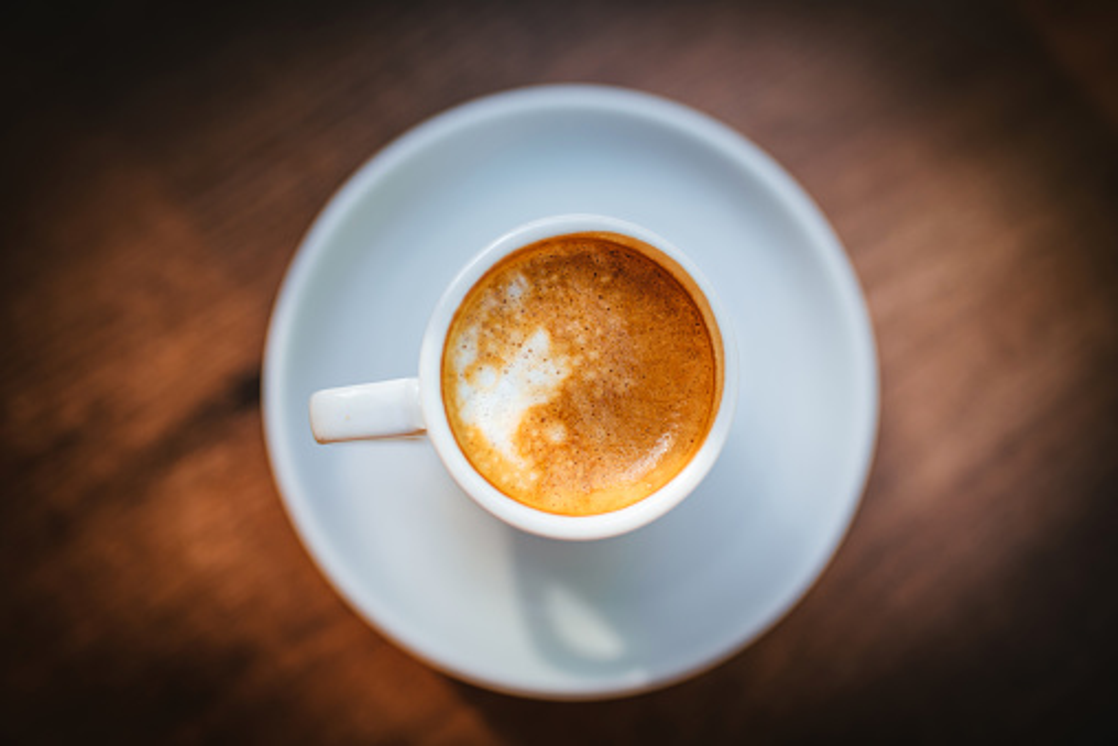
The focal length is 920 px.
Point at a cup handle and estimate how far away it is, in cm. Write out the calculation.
Position in the image: (368, 412)
Edges: (311, 417), (419, 406)
Size in pixels = sqrt((419 - 311)^2 + (417 - 406)^2) = 109 px
Physical size: about 2.0 cm
Depth = focal length * physical size / size in pixels = 920 * 2.0 / 109 = 16.9 cm
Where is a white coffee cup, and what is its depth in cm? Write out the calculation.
Position in the image: (434, 423)
Edges: (311, 406), (733, 388)
Size in pixels = sqrt((733 - 311)^2 + (406 - 388)^2) = 422 px
Physical size: about 8.1 cm
Depth = focal length * physical size / size in pixels = 920 * 8.1 / 422 = 17.7 cm
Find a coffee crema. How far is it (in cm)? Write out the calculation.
Position in the image: (582, 373)
Edges: (489, 480), (676, 265)
Size in pixels = sqrt((676 - 489)^2 + (480 - 265)^2) = 285 px
Physical size: about 6.1 cm
Depth = focal length * physical size / size in pixels = 920 * 6.1 / 285 = 19.7 cm
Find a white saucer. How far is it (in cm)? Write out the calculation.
Position in the image: (511, 571)
Edges: (498, 95), (643, 689)
Size in pixels = sqrt((643 - 498)^2 + (689 - 95)^2) = 611 px
Physical size: about 13.6 cm
Depth = focal length * physical size / size in pixels = 920 * 13.6 / 611 = 20.5 cm
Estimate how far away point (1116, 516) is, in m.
0.24
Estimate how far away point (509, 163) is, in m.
0.20
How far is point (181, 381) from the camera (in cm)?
23.4
